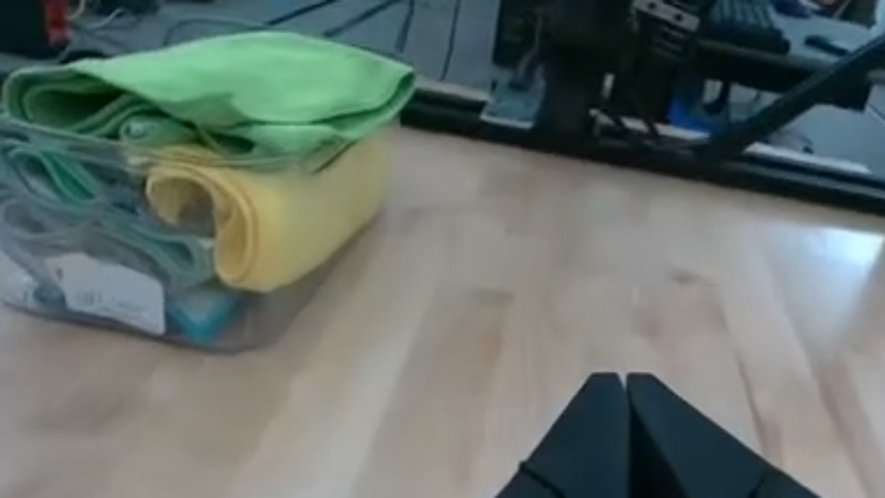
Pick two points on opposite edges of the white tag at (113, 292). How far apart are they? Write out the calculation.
Real size ≈ 5.5 cm
Edges: (55, 276), (165, 308)
Apparent size = √((165 - 55)² + (308 - 276)²) = 115 px
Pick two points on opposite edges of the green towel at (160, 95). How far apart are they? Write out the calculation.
Real size ≈ 21.8 cm
Edges: (3, 95), (411, 95)
Apparent size = 411 - 3 = 408 px
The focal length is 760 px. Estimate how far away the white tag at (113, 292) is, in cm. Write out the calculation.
Depth = focal length × real size / apparent size = 760 × 5.5 / 115 = 36.3 cm
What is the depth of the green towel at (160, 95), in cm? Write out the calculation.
Depth = focal length × real size / apparent size = 760 × 21.8 / 408 = 40.6 cm
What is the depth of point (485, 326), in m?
0.444
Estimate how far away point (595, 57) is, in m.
0.710
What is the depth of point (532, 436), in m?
0.366
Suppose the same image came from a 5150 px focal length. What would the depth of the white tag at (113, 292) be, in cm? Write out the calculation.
Depth = focal length × real size / apparent size = 5150 × 5.5 / 115 = 246.3 cm
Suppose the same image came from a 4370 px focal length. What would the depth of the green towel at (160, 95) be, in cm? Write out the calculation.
Depth = focal length × real size / apparent size = 4370 × 21.8 / 408 = 233.5 cm
